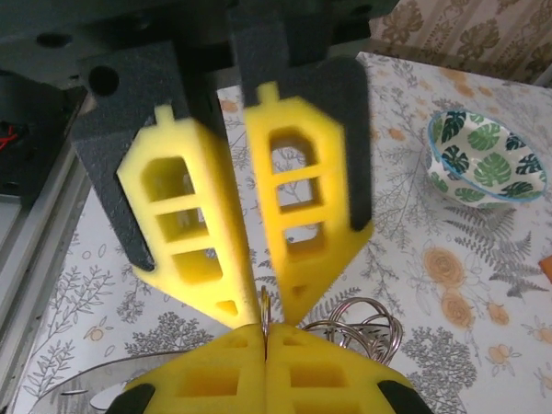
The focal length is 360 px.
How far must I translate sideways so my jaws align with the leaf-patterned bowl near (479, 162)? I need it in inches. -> 9.8 in to the right
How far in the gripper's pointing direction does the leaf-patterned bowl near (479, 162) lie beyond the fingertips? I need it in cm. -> 31.3 cm
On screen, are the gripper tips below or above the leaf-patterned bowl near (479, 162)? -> below
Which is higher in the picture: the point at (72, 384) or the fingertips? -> the fingertips
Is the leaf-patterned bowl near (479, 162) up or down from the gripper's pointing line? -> down
